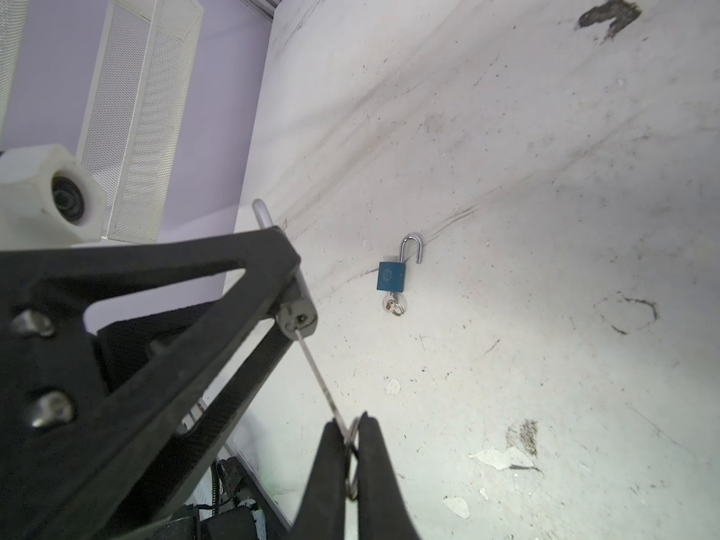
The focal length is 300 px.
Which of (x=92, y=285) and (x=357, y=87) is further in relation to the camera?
(x=357, y=87)

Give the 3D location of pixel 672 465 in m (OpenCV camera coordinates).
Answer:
(0.145, 0.085, 0.149)

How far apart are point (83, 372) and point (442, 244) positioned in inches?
8.87

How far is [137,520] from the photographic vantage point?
8.4 centimetres

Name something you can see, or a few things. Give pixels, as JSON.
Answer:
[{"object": "key", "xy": [319, 374]}]

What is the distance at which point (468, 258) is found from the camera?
231 millimetres

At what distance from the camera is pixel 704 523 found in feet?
0.46

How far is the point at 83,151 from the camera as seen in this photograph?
16.28 inches

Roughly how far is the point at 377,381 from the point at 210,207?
1.524ft

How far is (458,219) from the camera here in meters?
0.24

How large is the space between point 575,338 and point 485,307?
0.05 metres

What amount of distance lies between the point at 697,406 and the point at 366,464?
169mm

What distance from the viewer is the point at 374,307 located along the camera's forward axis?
0.29 metres

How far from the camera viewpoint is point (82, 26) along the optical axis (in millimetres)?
403

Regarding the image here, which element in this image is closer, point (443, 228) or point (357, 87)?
point (443, 228)

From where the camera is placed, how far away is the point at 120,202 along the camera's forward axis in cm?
34.7

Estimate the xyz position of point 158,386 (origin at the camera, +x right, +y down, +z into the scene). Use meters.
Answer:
(-0.044, 0.024, 0.066)

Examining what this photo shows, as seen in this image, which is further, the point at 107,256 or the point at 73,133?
the point at 73,133
